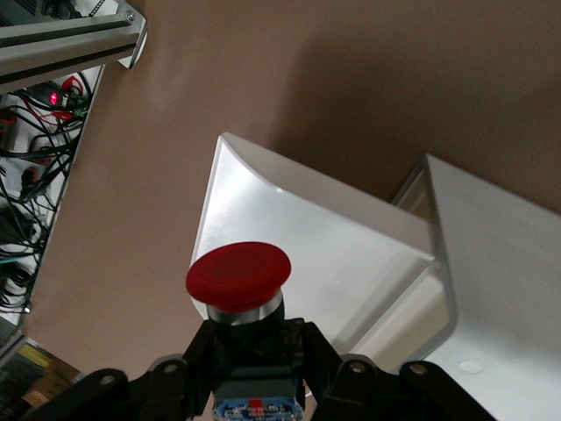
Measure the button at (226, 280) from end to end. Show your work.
Physical size ≈ 3.8 cm
Edge pixels: (189, 293), (289, 260)
Size in pixels = sqrt((289 - 189)^2 + (293 - 260)^2) = 105 px
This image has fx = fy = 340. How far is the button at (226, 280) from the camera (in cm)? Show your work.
Depth = focal length * physical size / size in pixels = 340 * 3.8 / 105 = 12.3 cm
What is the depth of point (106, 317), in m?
0.913
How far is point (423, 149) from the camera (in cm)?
44.9
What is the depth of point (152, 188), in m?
0.606
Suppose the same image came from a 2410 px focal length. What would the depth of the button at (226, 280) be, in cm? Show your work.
Depth = focal length * physical size / size in pixels = 2410 * 3.8 / 105 = 87.2 cm
